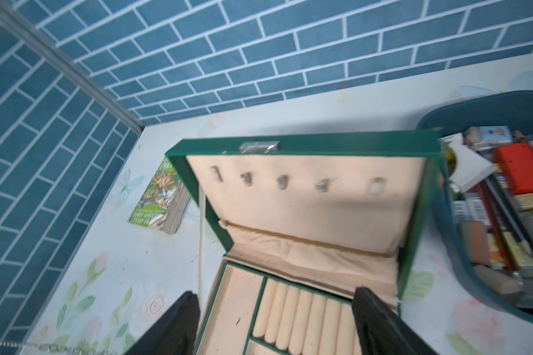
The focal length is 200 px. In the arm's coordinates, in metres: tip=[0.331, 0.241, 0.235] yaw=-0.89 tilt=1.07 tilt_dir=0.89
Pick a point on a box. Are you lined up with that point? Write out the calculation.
Box: at (319, 204)
Where the gripper would land if lowered straight down: (324, 311)
Error right in the picture ~ 0.018 m, ignoring height (the point only appears left of the landing spot because of the viewpoint)
Error up in the picture ~ 0.084 m
Picture right, in the arm's axes = (cos(yaw), sin(yaw)) = (cos(-0.89), sin(-0.89)) = (0.629, -0.777)
Picture up, in the arm's axes = (-sin(yaw), cos(yaw)) = (0.777, 0.629)
Move = error right * picture right + error up * picture up = 0.018 * (0.629, -0.777) + 0.084 * (0.777, 0.629) = (0.077, 0.039) m
New position = tip + move = (0.331, 0.241) + (0.077, 0.039) = (0.408, 0.280) m
Distance to move = sqrt(0.077**2 + 0.039**2) = 0.086 m
Lined up (within 0.02 m)? 0.086 >= 0.02, so no
